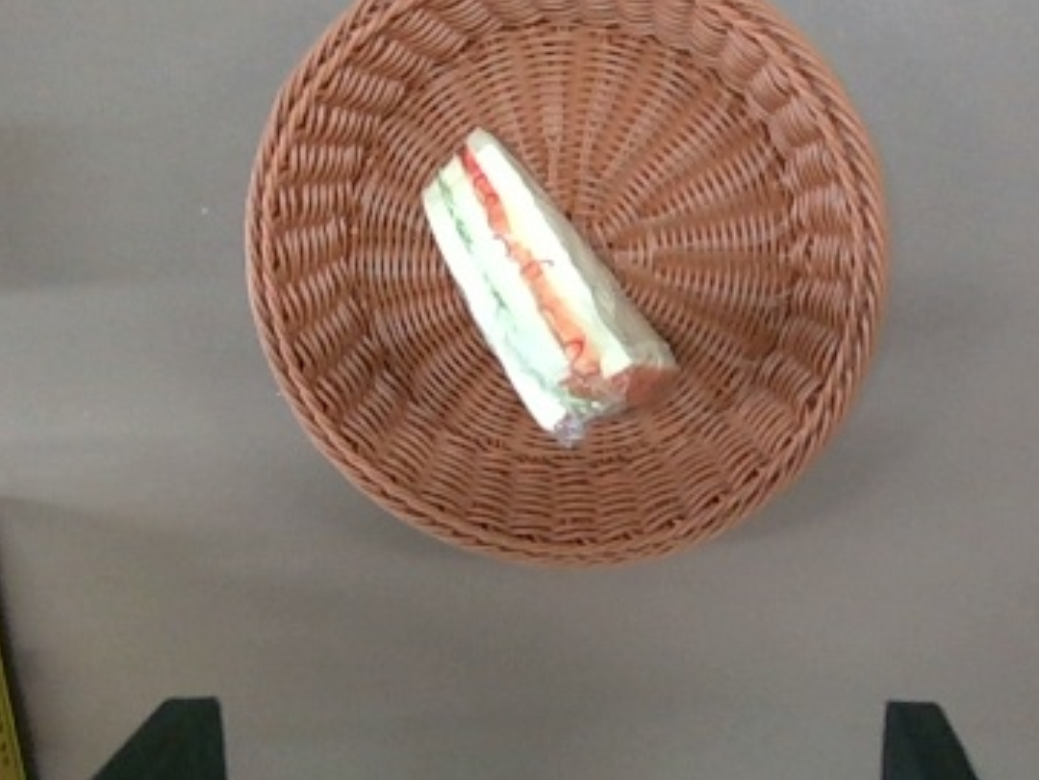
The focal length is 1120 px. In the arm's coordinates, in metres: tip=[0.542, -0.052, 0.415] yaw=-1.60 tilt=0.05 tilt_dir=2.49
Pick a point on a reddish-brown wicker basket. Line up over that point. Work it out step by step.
Reddish-brown wicker basket: pixel (668, 105)
Going straight down, the gripper lands at: (634, 327)
Error right in the image ≈ 0.015 m
Error up in the image ≈ 0.092 m
Image right, in the arm's axes = (cos(yaw), sin(yaw)) = (cos(-1.60), sin(-1.60)) = (-0.029, -1.000)
Image up, in the arm's axes = (-sin(yaw), cos(yaw)) = (1.000, -0.029)
Move = error right × image right + error up × image up = 0.015 × (-0.029, -1.000) + 0.092 × (1.000, -0.029) = (0.092, -0.018) m
New position = tip + move = (0.542, -0.052) + (0.092, -0.018) = (0.634, -0.070) m
Length of the move = √(0.092² + (-0.018)²) = 0.094 m
Already lined up (within 0.02 m)? 0.094 ≥ 0.02, so no
